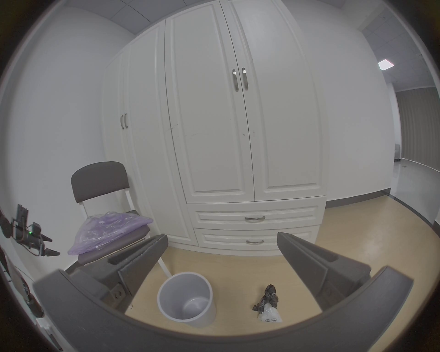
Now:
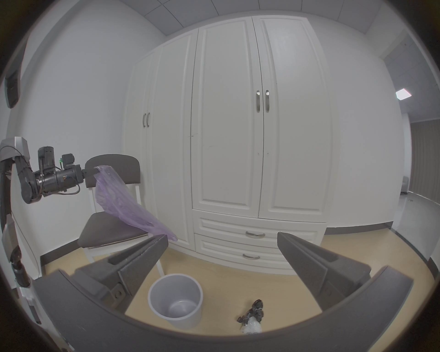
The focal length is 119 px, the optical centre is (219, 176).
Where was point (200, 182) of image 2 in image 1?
[189, 175]
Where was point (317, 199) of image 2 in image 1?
[312, 172]
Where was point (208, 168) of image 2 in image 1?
[194, 158]
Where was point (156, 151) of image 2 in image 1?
[139, 151]
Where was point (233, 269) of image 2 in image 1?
[239, 257]
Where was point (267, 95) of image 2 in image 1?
[243, 73]
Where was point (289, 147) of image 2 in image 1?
[275, 123]
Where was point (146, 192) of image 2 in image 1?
[137, 194]
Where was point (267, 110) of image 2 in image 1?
[246, 88]
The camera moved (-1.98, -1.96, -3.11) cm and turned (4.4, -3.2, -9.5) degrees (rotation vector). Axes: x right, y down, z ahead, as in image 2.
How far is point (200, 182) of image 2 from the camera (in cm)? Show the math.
In image 1: (189, 175)
Lens distortion: small
Corrected for the turn = (189, 175) rotated by (-4.4, 3.2, 9.5) degrees = (196, 180)
Parallax in x = 196 - 200 = -4 px, too small to triangulate
Estimated depth ≈ 68.2 cm
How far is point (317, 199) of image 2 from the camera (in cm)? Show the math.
In image 1: (312, 172)
Lens distortion: too large to triangulate
Estimated depth ≈ 49.1 cm
